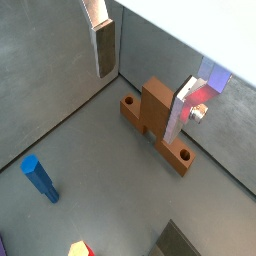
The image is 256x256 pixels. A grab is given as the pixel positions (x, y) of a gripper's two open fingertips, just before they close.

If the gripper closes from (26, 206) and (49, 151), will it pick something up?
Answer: Yes

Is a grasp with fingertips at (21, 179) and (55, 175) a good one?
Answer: Yes

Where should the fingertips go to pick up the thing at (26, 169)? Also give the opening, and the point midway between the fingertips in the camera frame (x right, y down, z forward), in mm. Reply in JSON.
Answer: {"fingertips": [[25, 191], [51, 163]], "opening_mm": 43, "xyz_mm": [-127, 53, 230]}

